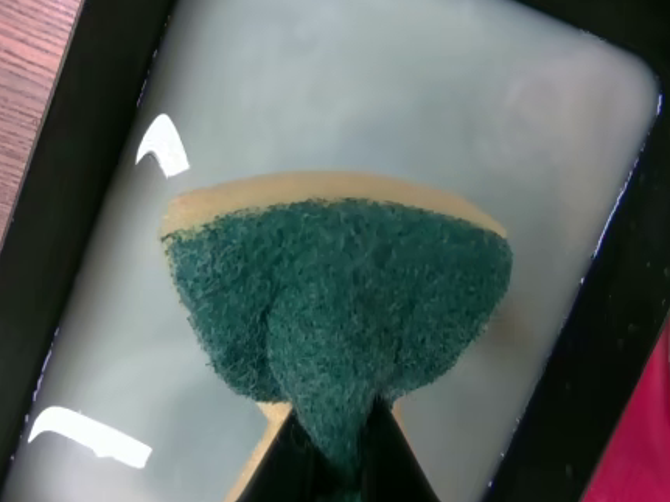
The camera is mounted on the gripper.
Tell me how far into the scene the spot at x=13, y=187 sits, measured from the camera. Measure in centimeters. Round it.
18 cm.
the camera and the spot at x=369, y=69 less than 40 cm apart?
Yes.
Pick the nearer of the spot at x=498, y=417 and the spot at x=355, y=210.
The spot at x=355, y=210.
